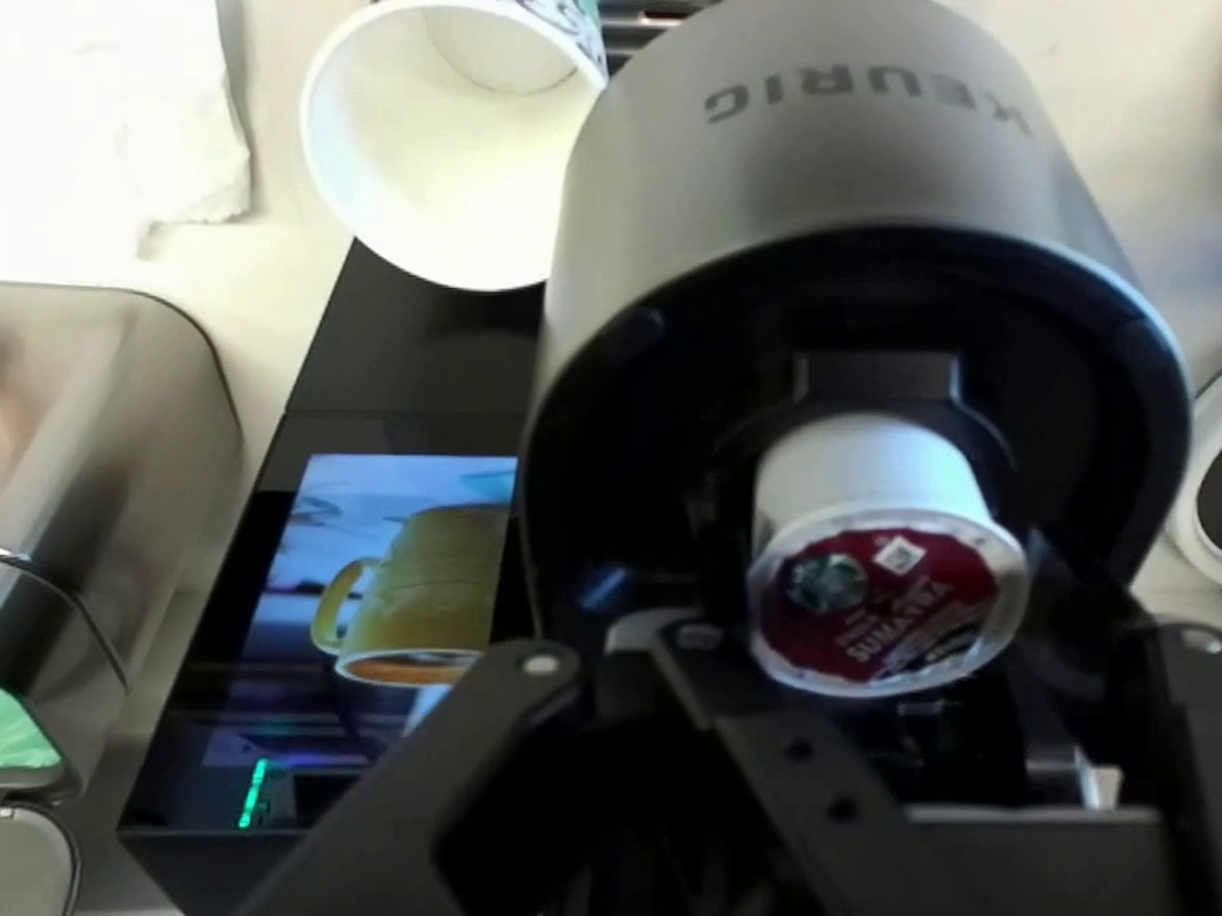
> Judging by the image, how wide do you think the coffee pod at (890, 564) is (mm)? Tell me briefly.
The coffee pod at (890, 564) has a width of 39 millimeters.
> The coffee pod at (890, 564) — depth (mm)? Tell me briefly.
From where the picture was taken, the coffee pod at (890, 564) is about 147 millimeters away.
